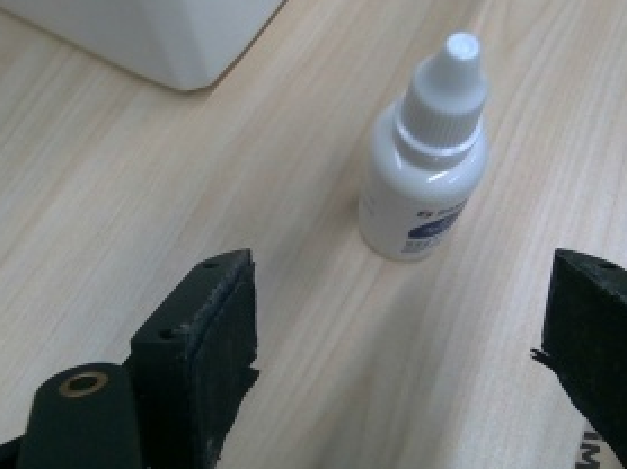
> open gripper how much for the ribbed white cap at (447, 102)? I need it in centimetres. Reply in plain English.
The span of the ribbed white cap at (447, 102) from edge to edge is 1.5 centimetres.
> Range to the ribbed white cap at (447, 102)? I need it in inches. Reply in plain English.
The ribbed white cap at (447, 102) has a depth from the camera of 3.8 inches.
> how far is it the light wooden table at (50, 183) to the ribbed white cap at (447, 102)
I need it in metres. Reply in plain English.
Going straight from the light wooden table at (50, 183) to the ribbed white cap at (447, 102) covers 0.140 metres.
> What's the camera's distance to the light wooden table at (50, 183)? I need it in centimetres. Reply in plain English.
The light wooden table at (50, 183) has a depth from the camera of 16.5 centimetres.
